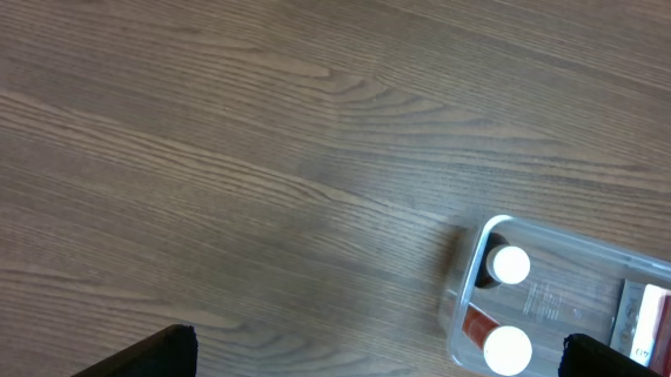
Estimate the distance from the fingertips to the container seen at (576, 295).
39 cm
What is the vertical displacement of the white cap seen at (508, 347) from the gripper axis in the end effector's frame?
13 cm down
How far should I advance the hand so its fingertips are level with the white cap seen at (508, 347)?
13 cm
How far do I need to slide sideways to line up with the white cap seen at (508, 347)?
9 cm right
